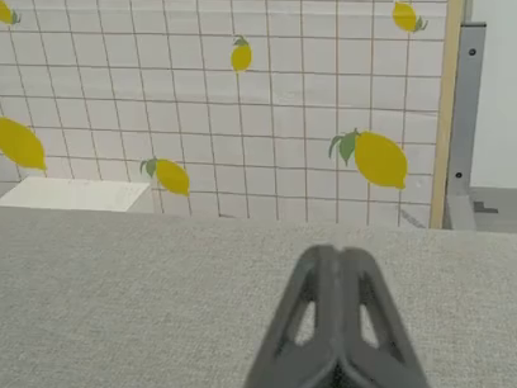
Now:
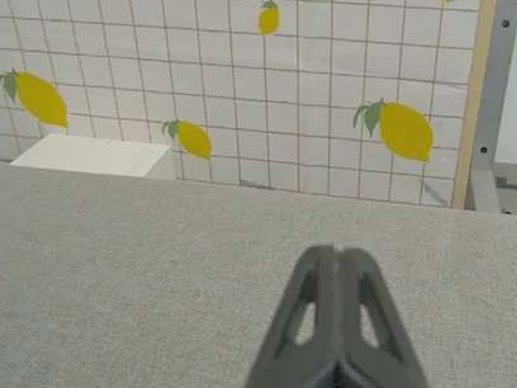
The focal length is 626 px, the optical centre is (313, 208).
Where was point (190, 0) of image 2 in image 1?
[164, 41]
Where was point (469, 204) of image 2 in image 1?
[445, 227]
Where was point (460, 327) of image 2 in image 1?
[426, 338]
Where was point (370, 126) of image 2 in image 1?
[345, 155]
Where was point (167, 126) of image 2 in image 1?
[145, 164]
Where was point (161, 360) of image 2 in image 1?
[132, 383]
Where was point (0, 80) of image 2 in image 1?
out of view
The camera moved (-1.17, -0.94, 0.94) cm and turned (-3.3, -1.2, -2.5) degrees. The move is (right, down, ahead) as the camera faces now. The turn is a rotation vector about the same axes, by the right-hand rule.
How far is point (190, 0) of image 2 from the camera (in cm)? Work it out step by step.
Match in image 1: (164, 41)
Lens distortion: small
Without the rotation = (164, 41) rotated by (3.3, 1.2, 2.5) degrees = (184, -4)
Parallax in x = 184 - 190 = -6 px, too small to triangulate
Depth ≈ 88.7 cm
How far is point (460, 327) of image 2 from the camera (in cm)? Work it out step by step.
Match in image 1: (426, 338)
Lens distortion: small
Without the rotation = (426, 338) rotated by (3.3, 1.2, 2.5) degrees = (433, 306)
Parallax in x = 433 - 460 = -27 px
Pixels from centre = 433 - 313 = 120 px
Depth = (focal length · move right - pixels from centre · move ahead) / parallax = (626 · (-1.17) - 120 · 0.94) / (-27) = (-732.42 - 112.8) / (-27) = -845.22 / (-27) = 31.3 cm
